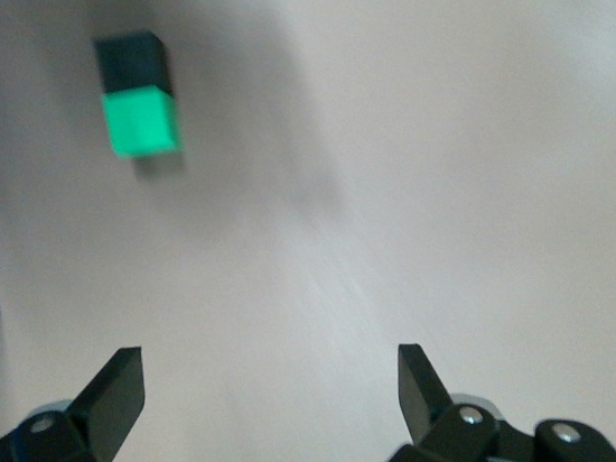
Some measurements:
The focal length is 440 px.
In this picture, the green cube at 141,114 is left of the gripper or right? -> I'd say left.
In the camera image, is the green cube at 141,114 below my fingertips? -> No.
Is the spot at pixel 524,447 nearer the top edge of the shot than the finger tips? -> No.
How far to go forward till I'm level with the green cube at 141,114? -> Around 102 millimetres to go.
